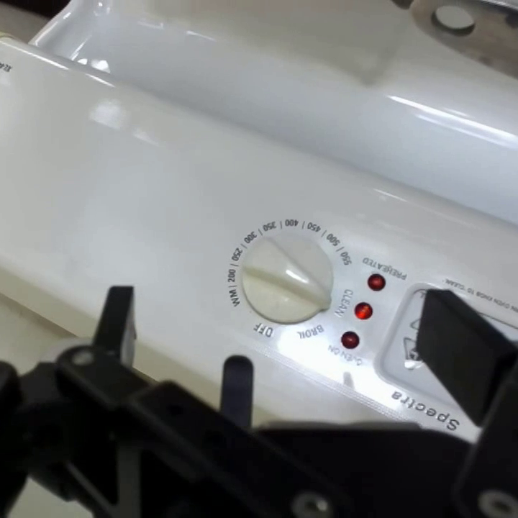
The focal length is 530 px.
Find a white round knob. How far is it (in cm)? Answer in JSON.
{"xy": [288, 274], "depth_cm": 29.7}
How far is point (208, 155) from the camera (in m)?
0.34
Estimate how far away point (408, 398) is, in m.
0.27
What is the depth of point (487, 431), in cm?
8.8
